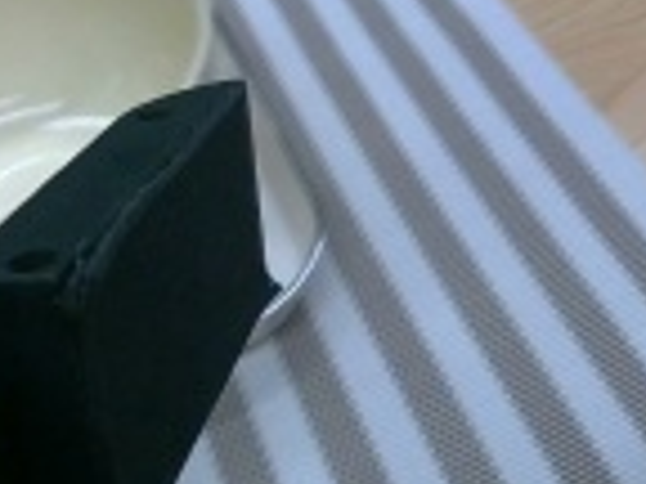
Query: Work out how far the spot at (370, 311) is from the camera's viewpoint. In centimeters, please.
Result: 26.2 centimetres
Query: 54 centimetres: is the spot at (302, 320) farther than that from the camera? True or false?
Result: false
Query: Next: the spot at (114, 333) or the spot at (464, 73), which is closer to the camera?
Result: the spot at (114, 333)
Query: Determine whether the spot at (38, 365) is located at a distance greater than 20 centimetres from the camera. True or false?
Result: false
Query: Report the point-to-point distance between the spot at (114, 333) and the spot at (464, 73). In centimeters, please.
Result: 25.3 centimetres
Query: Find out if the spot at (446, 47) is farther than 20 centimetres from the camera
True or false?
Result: true
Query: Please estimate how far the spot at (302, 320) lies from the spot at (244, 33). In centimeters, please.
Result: 12.3 centimetres
